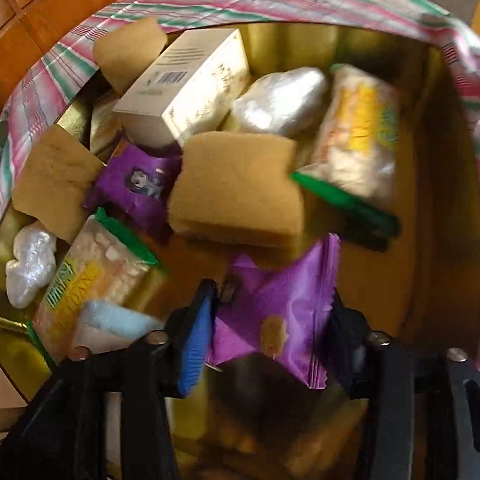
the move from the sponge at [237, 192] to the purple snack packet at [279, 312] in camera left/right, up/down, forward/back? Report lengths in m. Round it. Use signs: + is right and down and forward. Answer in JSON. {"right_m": 0.02, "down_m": 0.05, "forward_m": -0.03}
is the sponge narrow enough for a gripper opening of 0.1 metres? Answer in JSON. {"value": true}
